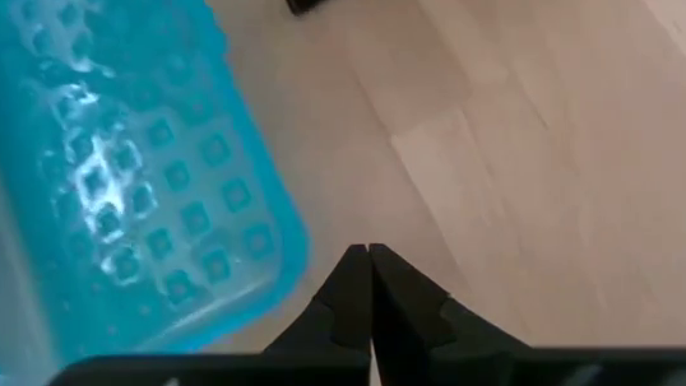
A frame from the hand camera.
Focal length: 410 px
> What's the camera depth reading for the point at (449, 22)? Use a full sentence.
Judging by eye, the point at (449, 22) is 6.0 in from the camera.
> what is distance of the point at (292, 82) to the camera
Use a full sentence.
From where the picture was taken, the point at (292, 82) is about 6.3 in away.
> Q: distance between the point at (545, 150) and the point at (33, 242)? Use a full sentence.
The estimated distance from the point at (33, 242) to the point at (545, 150) is 7.7 in.
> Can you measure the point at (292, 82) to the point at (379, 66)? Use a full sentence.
The 3D distance between the point at (292, 82) and the point at (379, 66) comes to 1.3 in.
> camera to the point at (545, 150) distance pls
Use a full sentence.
The point at (545, 150) appears at a camera distance of 5.5 in.
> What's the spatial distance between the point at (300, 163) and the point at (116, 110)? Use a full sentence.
The actual distance between the point at (300, 163) and the point at (116, 110) is close to 3.1 in.
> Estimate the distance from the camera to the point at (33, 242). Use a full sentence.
The estimated depth of the point at (33, 242) from the camera is 6.4 in.
